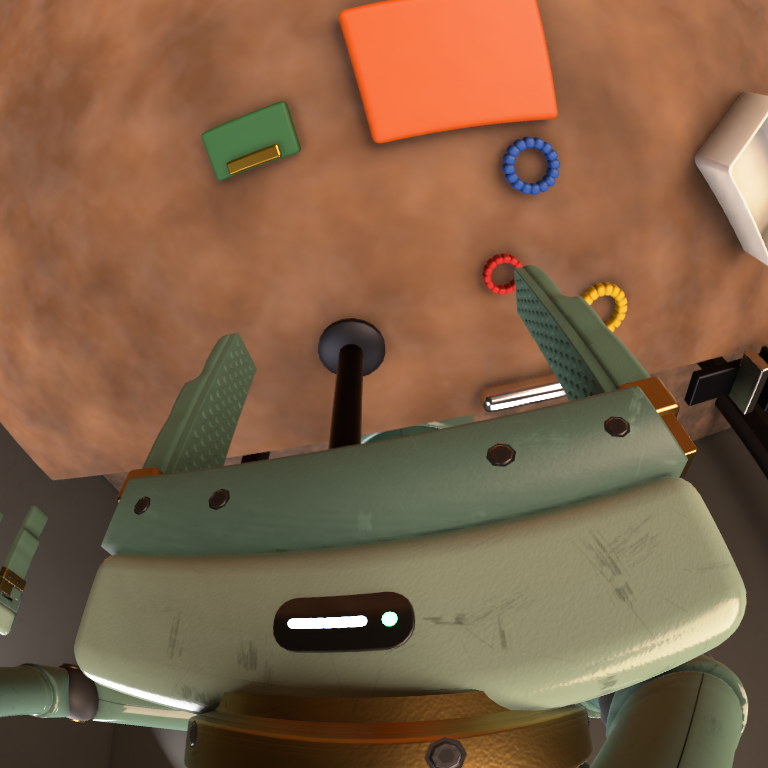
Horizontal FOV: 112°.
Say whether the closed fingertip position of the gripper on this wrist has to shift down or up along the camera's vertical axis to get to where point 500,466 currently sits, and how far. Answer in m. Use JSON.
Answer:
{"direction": "down", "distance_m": 0.038}

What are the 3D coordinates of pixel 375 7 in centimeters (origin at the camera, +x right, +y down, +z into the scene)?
(-0.5, -22.1, 15.4)

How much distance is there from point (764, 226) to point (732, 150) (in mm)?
131

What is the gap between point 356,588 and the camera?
47mm

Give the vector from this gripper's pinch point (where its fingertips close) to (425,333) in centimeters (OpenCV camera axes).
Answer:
(3.7, -1.6, 16.7)

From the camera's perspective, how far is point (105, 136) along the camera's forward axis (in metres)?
0.196

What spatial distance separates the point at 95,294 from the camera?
0.277m

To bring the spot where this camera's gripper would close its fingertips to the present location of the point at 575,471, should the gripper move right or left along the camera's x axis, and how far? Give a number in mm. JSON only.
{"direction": "right", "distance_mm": 32}

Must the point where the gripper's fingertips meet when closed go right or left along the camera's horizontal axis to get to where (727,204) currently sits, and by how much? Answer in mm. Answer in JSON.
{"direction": "right", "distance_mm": 294}

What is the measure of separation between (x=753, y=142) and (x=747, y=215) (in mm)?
85

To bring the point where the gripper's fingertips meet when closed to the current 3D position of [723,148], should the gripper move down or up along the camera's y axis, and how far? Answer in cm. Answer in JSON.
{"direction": "up", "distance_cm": 15.4}

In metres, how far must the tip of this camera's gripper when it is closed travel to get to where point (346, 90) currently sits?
0.169

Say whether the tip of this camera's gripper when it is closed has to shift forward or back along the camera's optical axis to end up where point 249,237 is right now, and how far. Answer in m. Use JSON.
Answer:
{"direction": "forward", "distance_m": 0.110}

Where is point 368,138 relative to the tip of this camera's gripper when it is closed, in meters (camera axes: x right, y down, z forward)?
(-0.007, -0.135, 0.070)

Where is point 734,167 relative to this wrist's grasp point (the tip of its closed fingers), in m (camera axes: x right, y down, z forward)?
(0.307, -0.163, 0.053)

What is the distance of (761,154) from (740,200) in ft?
0.301

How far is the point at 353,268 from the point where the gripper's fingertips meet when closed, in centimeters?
14.4

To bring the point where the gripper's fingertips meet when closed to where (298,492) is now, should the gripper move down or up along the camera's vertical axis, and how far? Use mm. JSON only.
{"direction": "down", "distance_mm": 44}

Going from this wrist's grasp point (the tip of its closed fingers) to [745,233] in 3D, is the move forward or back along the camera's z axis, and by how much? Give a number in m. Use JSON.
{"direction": "forward", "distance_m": 0.072}

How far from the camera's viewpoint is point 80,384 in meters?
0.339
